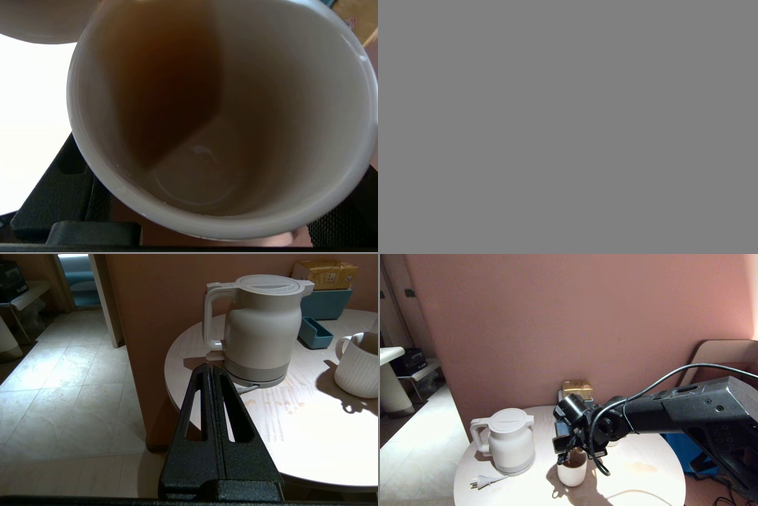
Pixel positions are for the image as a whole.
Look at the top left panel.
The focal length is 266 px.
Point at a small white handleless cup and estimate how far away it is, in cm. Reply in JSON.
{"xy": [223, 104], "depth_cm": 13.7}
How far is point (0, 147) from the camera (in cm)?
25.3
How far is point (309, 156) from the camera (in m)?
0.088
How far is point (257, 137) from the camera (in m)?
0.128
